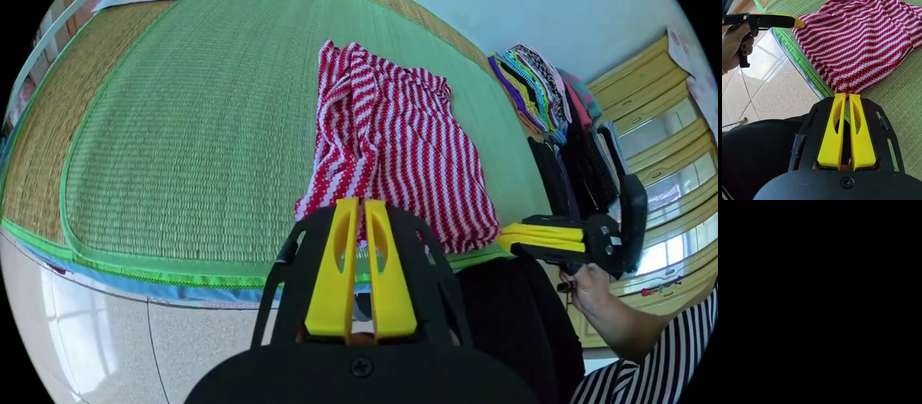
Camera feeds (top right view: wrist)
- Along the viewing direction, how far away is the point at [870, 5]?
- 309 mm
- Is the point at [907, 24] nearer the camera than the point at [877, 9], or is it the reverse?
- The point at [907, 24]
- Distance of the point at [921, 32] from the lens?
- 235 mm
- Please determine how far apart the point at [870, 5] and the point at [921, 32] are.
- 223 mm
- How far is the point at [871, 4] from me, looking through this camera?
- 307 mm
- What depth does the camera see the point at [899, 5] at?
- 264 mm
